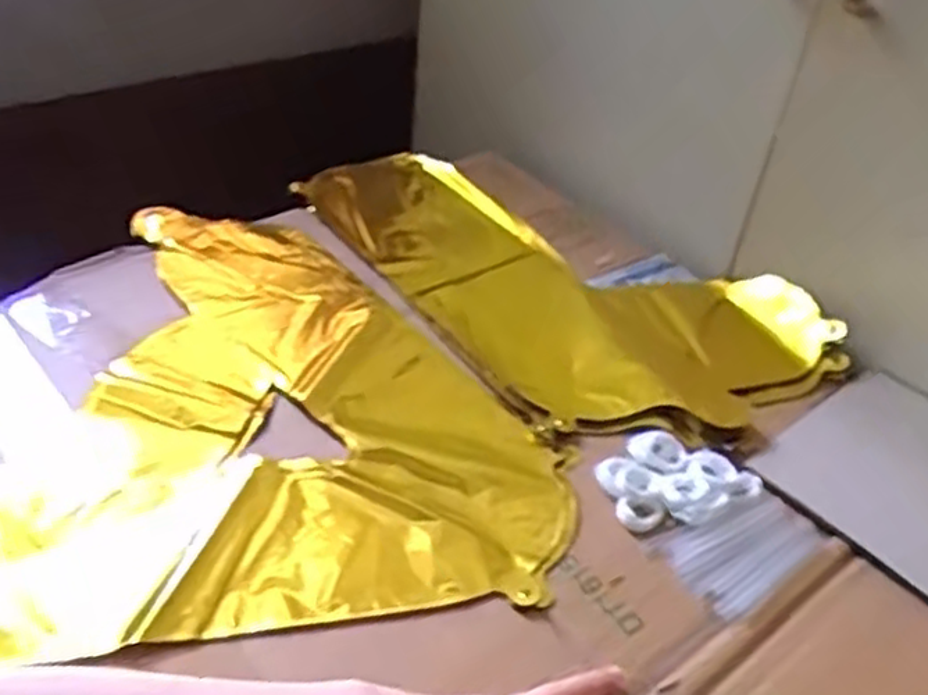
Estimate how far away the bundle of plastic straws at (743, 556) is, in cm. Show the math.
Endpoints: (684, 584), (779, 499)
True span ≈ 7.2 cm
Span in the image = √((779 - 684)² + (584 - 499)²) = 127 px
Focal length ≈ 900 px
Distance = focal length × true span / span in the image = 900 × 7.2 / 127 = 51.0 cm
